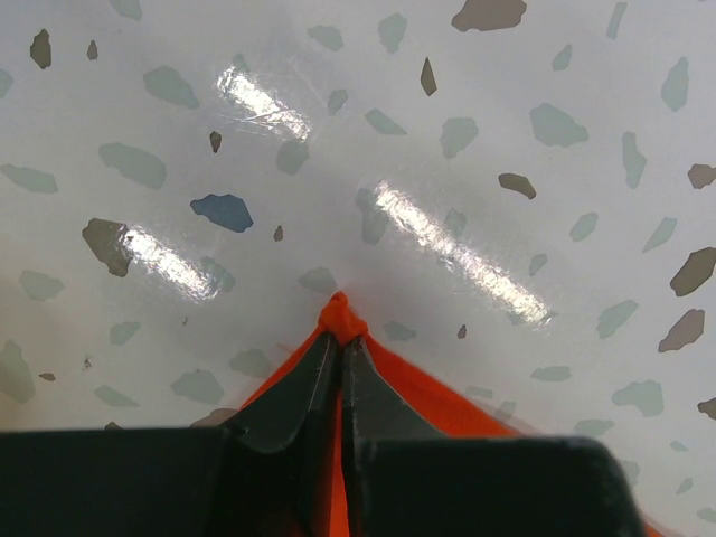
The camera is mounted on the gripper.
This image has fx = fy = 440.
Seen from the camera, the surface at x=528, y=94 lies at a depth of 5.5 inches.
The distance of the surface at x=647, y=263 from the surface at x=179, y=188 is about 6.4 inches.
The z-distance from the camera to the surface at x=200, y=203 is 5.5 inches.
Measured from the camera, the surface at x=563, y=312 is 6.2 inches away.
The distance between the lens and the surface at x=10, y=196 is 5.3 inches.
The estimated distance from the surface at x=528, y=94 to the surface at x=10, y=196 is 6.6 inches.
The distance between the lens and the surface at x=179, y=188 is 5.5 inches.
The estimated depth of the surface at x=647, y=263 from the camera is 6.1 inches.
